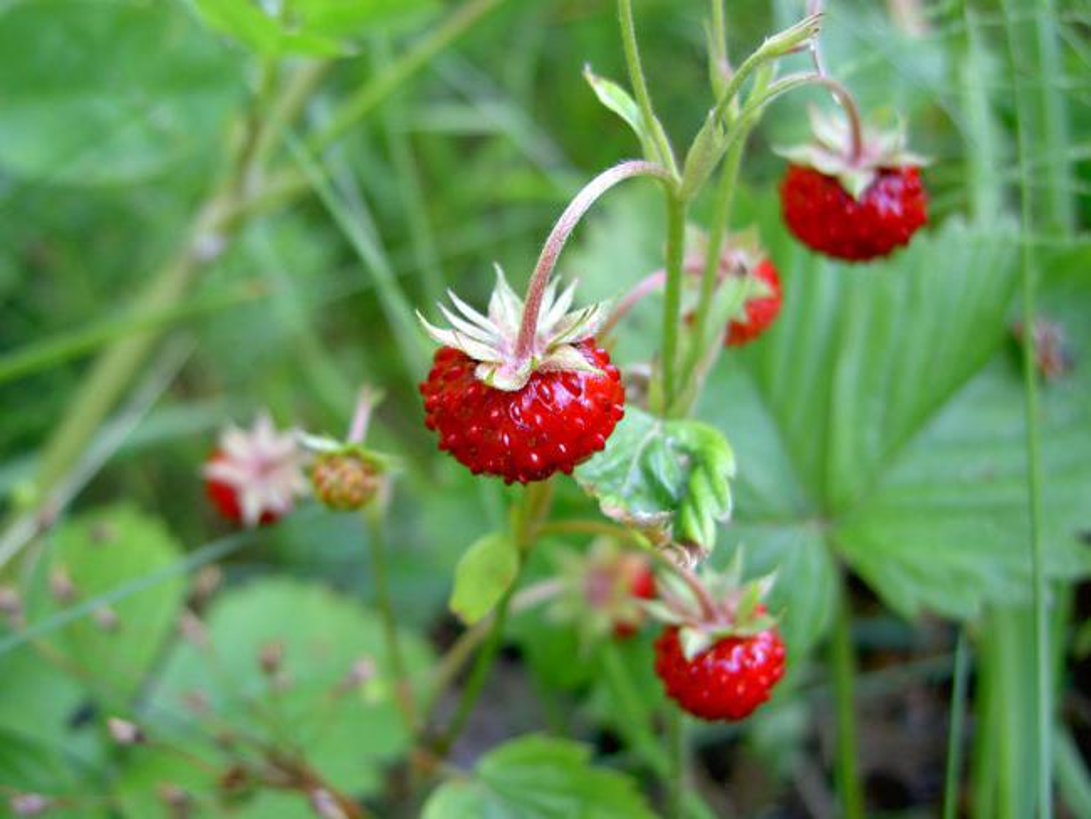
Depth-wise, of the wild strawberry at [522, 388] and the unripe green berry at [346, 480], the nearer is the wild strawberry.
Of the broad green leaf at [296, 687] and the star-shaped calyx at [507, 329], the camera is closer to the star-shaped calyx.
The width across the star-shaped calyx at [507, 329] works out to 1.2 centimeters.
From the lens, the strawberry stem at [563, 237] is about 12.0 centimeters away.
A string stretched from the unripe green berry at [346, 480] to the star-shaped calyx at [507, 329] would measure 2.9 centimeters.
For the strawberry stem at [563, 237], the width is 0.1 centimeters.
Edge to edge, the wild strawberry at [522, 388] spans 1.3 centimeters.
